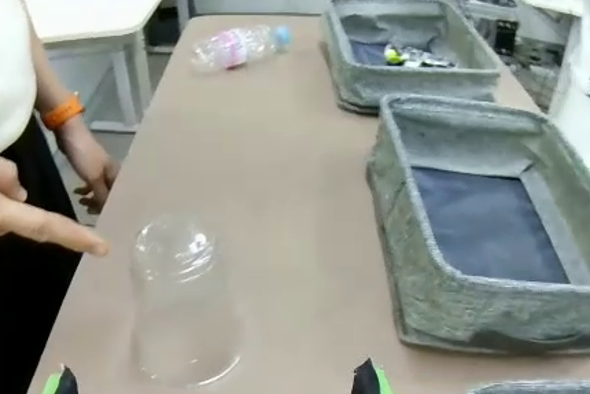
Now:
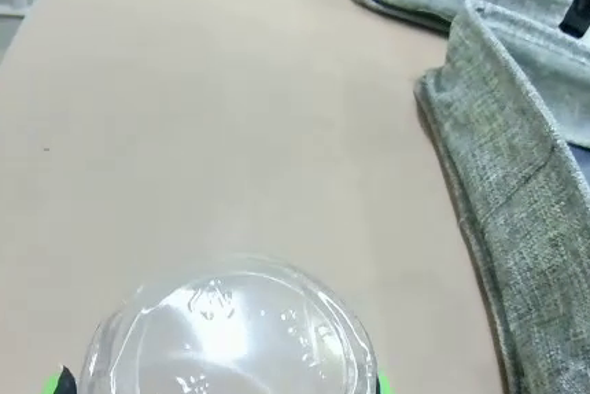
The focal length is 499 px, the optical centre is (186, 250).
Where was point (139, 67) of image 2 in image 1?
[198, 162]
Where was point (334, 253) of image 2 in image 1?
[292, 245]
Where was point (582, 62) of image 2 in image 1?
[490, 116]
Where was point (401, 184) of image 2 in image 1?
[342, 212]
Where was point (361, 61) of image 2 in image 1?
[334, 146]
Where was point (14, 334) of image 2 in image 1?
[129, 280]
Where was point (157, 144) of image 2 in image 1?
[204, 200]
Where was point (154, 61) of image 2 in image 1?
[207, 158]
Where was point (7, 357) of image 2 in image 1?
[125, 289]
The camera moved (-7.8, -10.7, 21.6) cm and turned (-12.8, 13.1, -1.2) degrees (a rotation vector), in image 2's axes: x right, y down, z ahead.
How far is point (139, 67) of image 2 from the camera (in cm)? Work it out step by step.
In image 1: (198, 162)
Lens distortion: too large to triangulate
Depth: about 30.1 cm
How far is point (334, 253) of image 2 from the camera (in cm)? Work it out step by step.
In image 1: (292, 245)
Lens distortion: small
Corrected for the turn = (292, 245) rotated by (12.8, -13.1, 1.2) degrees = (178, 133)
Disparity in x = 178 - 334 = -156 px
Pixels from centre = 178 - 186 = -8 px
Depth = (focal length * move right - pixels from centre * move ahead) / disparity = (499 * (-7.8) - (-8) * 21.6) / (-156) = (-3892.2 - (-172.8)) / (-156) = -3719.4 / (-156) = 23.8 cm
